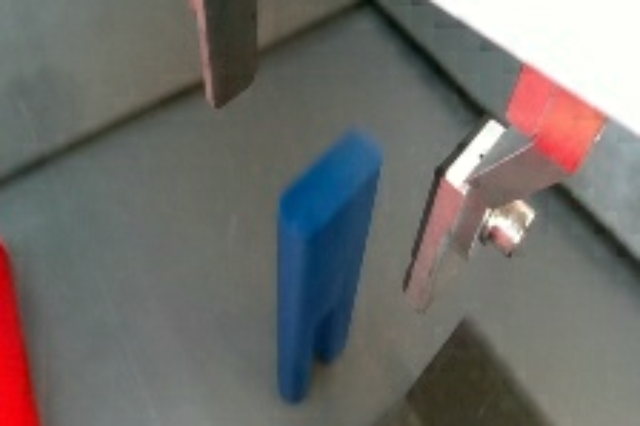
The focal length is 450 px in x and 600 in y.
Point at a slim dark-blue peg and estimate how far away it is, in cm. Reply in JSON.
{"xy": [324, 264], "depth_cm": 15.3}
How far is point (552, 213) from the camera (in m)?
0.271
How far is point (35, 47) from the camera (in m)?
0.261
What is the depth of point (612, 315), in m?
0.240
